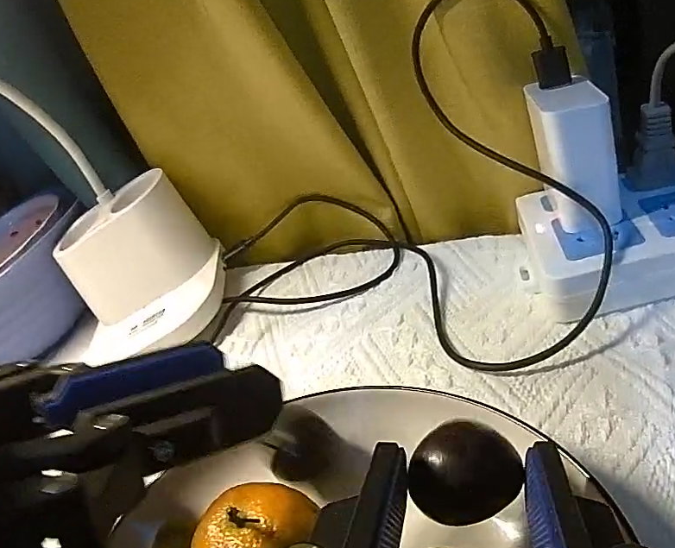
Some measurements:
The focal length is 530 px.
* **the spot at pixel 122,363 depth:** 0.149 m
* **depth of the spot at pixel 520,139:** 0.229 m
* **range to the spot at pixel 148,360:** 0.154 m
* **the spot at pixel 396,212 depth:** 0.302 m
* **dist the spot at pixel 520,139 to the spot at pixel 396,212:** 0.092 m
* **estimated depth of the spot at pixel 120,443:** 0.098 m
